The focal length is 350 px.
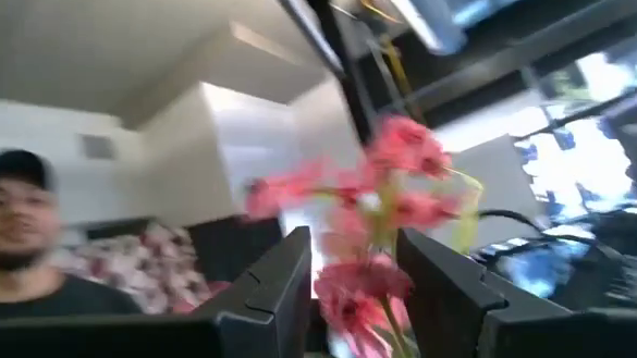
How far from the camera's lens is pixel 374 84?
3.758 m

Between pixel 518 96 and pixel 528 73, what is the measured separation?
8.92 inches

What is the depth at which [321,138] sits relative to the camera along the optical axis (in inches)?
170.97

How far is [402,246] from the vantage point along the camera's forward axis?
0.324ft

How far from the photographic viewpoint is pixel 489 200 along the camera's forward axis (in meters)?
2.903

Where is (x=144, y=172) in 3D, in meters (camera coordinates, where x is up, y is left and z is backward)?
(0.069, 1.845, -3.777)

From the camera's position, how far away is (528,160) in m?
2.971

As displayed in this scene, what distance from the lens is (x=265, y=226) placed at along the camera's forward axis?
2.669 meters

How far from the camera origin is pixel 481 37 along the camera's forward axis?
328.3cm

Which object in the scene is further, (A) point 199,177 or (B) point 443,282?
(A) point 199,177

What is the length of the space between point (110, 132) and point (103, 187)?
25.80 inches

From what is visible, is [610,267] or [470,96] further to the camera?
[470,96]

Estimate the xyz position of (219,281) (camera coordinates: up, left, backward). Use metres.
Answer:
(-0.702, 0.677, -2.426)

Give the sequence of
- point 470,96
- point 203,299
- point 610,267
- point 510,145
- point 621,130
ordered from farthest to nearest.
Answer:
1. point 470,96
2. point 510,145
3. point 203,299
4. point 621,130
5. point 610,267

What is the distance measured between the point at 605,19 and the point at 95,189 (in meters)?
4.739

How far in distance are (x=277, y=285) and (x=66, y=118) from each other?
423.6cm

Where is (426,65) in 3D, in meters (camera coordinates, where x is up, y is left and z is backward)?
(1.139, -1.087, -3.524)

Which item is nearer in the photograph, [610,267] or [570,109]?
[610,267]

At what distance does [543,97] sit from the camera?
3.099 metres

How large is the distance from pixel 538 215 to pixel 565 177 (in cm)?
43.9

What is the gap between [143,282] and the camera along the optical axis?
84.26 inches

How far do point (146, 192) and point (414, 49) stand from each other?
10.244ft

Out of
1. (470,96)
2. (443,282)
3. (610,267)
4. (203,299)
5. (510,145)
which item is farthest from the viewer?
(470,96)
